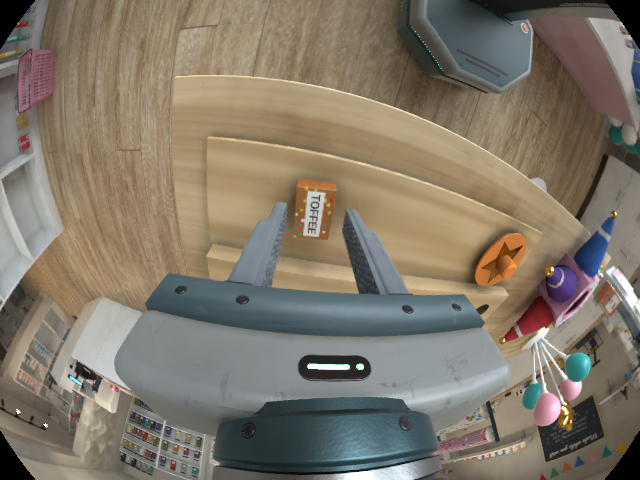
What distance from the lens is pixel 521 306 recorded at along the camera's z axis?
1.309 feet

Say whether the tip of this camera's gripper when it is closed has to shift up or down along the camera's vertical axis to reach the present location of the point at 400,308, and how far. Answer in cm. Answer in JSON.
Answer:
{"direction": "down", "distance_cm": 4.6}

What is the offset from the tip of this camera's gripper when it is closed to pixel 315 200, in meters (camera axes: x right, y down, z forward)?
(0.000, -0.015, -0.005)

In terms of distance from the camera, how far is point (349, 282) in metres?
0.263

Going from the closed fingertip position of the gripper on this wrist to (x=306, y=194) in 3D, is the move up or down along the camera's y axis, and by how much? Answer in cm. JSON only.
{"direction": "up", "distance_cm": 2.0}

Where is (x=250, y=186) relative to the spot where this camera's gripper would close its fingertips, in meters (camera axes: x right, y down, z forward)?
(-0.065, -0.033, 0.006)

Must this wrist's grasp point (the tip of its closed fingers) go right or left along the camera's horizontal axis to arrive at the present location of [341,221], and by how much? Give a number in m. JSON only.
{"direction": "right", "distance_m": 0.027}

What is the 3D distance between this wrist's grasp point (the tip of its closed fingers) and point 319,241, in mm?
53

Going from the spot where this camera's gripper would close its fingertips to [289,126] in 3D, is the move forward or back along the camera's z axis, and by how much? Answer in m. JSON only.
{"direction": "back", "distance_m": 0.023}

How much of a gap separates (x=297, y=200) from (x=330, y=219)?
0.037 metres

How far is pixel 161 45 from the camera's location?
0.558 meters

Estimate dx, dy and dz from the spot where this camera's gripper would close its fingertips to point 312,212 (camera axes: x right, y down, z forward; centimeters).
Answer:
(-0.3, -0.5, 0.2)

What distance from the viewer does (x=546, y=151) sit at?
2.719ft

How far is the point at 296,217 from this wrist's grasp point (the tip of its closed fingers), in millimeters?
19

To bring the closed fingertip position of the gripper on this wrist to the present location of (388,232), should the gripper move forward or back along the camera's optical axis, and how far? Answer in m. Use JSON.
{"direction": "forward", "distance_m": 0.042}

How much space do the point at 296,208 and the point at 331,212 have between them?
0.033m

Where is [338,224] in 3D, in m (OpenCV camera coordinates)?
(0.020, -0.017, 0.242)

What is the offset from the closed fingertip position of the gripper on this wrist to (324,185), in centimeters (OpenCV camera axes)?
(0.8, -2.9, -0.5)

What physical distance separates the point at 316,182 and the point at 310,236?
2.16 inches

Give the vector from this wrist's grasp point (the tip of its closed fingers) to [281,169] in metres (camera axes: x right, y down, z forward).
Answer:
(-0.032, -0.046, -0.004)
